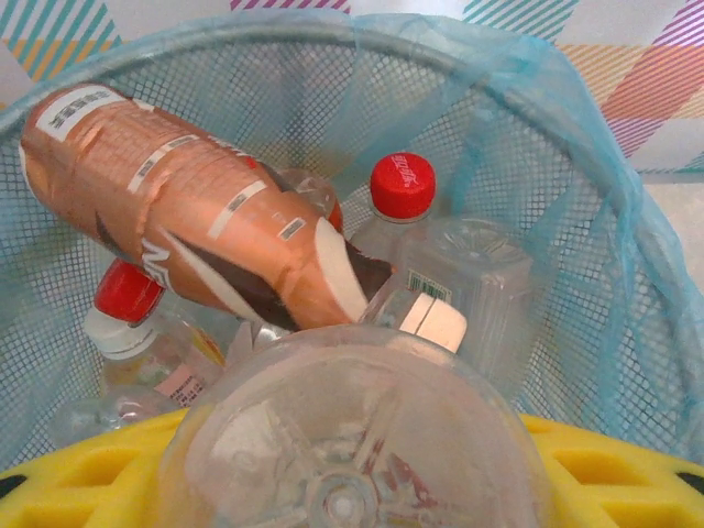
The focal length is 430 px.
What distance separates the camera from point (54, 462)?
0.066m

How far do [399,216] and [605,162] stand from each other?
0.086 m

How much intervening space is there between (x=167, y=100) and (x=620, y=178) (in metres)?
0.196

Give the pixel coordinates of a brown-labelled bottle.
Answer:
[187, 209]

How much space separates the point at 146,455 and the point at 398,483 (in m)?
0.040

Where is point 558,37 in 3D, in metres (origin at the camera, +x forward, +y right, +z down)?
(0.355, 0.177, -0.189)

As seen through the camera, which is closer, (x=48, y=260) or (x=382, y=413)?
(x=382, y=413)

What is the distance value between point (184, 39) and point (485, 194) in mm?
152

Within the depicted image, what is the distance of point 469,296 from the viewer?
0.599 feet

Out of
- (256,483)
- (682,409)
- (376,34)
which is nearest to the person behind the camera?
(256,483)

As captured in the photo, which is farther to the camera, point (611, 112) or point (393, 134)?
point (611, 112)

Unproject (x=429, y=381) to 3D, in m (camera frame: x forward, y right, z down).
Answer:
(0.067, 0.013, 0.018)

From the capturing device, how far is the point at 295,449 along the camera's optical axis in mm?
63

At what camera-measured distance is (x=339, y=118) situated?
0.726ft

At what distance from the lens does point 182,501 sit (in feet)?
0.188

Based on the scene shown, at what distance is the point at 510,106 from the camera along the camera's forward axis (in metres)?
0.171

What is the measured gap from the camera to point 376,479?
0.201 feet

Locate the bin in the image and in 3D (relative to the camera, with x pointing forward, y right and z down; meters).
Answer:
[616, 275], at (0.151, 0.096, 0.004)

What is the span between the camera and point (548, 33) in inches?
13.79
